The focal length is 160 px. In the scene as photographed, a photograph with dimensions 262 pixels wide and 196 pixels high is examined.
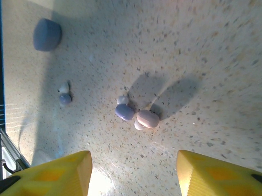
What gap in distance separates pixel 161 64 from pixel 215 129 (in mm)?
69

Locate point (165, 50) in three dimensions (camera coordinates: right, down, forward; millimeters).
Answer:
(30, -43, 142)

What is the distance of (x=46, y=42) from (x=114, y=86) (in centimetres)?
14.7

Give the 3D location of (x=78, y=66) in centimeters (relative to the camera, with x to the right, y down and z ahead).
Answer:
(-7.8, -4.9, 23.2)

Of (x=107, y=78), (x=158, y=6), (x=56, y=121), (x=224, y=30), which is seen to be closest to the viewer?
(x=224, y=30)

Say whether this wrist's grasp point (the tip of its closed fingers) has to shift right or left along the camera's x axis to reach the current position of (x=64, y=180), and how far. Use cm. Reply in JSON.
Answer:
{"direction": "left", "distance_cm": 2.7}

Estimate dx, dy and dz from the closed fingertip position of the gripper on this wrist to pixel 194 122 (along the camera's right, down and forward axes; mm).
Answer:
(50, -15, 37)

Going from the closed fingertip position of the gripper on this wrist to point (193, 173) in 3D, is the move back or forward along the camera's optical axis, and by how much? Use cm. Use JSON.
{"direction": "back", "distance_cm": 2.4}

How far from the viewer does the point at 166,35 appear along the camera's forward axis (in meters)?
0.140

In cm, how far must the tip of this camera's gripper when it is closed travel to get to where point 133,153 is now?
8.6

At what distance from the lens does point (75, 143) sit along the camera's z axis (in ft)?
0.831

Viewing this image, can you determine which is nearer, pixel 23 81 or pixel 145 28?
pixel 145 28

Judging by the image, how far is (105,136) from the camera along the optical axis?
20.3cm

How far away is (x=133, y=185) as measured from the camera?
17.8 cm

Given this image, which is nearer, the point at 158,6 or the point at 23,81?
the point at 158,6

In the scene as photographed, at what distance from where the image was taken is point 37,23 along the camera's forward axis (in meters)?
0.252

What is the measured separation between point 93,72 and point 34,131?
26.2cm

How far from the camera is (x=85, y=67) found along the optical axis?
0.724ft

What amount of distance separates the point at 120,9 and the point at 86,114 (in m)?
0.140

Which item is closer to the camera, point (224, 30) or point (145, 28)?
point (224, 30)

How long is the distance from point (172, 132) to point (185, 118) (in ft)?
0.061

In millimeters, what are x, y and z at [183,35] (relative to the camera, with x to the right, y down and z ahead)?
(42, -53, 130)

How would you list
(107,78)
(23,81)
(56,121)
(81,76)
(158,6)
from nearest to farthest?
(158,6) < (107,78) < (81,76) < (56,121) < (23,81)

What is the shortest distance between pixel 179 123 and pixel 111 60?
0.105m

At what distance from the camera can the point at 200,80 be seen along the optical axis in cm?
12.5

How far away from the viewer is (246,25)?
0.103m

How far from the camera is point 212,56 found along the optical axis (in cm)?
11.8
